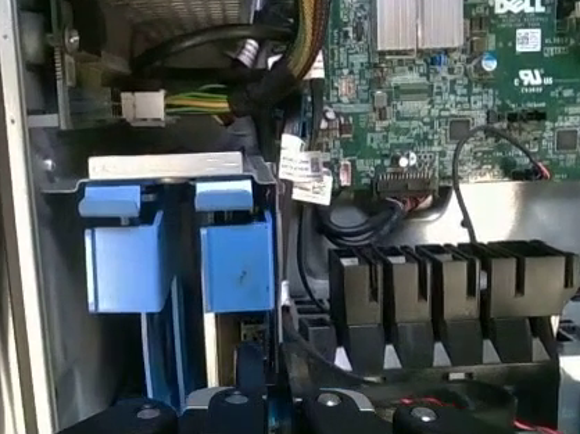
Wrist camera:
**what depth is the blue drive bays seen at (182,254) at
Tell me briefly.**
Close to 0.196 meters.

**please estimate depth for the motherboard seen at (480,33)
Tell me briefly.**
0.294 meters or so.

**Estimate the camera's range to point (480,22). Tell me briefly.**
Maybe 0.291 meters.

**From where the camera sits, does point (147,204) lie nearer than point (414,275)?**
Yep.

